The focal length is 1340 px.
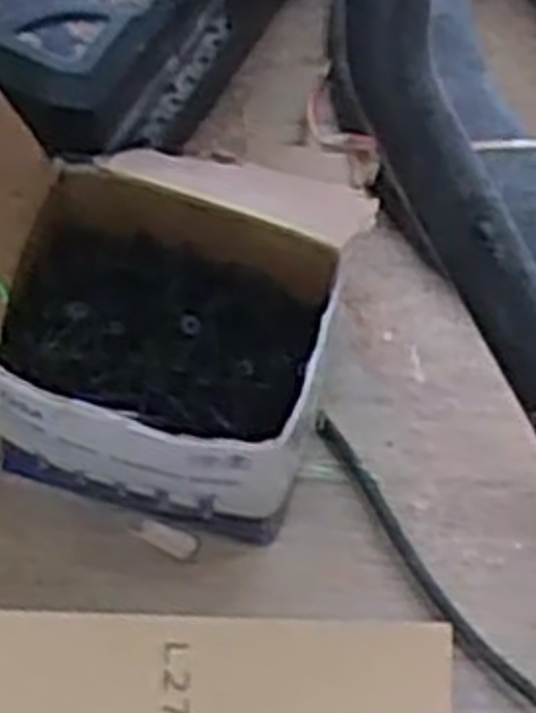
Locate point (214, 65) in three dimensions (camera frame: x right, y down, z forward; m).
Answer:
(-0.024, -0.129, 0.595)

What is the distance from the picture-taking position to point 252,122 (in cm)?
66.9

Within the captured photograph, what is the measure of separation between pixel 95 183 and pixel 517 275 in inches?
6.58

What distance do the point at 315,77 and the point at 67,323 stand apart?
0.234 m

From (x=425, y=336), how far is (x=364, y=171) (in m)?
0.089

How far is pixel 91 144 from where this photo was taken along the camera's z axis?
0.532 metres

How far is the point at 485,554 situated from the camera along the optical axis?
585 mm

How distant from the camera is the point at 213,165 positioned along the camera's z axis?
56.3cm

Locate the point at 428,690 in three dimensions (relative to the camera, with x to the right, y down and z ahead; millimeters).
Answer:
(58, 121, 488)

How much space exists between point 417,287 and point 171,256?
152 mm

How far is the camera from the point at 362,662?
486 mm

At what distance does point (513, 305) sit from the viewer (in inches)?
20.35

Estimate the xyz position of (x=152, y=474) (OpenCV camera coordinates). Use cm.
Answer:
(-4.5, 4.5, 51.6)

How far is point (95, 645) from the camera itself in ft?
1.584

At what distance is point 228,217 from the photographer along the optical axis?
1.718 feet

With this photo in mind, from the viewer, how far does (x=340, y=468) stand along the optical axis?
59.6 centimetres
